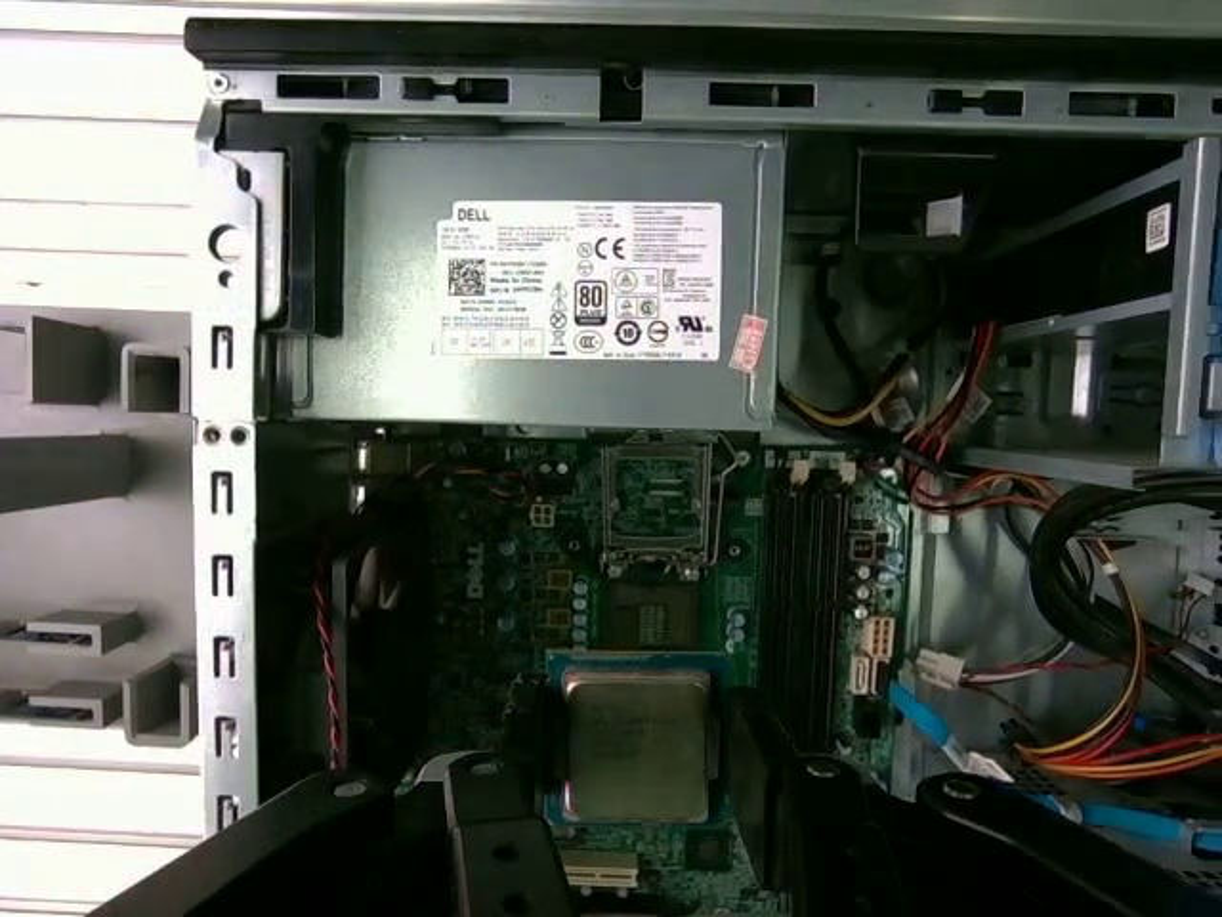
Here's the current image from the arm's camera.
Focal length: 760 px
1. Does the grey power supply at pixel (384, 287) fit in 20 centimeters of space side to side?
Yes.
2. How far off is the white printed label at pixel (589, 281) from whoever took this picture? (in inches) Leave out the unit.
8.2
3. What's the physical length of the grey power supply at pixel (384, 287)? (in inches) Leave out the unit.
4.7
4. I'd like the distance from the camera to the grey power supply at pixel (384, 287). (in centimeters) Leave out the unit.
20.8
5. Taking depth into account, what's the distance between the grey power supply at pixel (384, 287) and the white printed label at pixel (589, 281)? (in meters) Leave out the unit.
0.056
